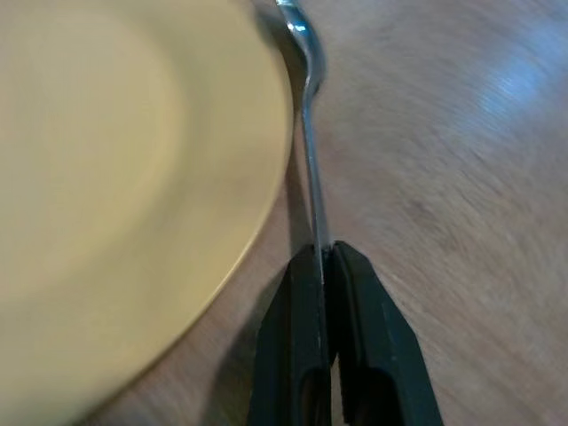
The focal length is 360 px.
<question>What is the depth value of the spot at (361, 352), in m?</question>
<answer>0.068m</answer>
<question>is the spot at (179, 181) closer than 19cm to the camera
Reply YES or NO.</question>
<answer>YES</answer>
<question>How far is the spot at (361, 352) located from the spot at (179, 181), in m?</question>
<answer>0.069m</answer>
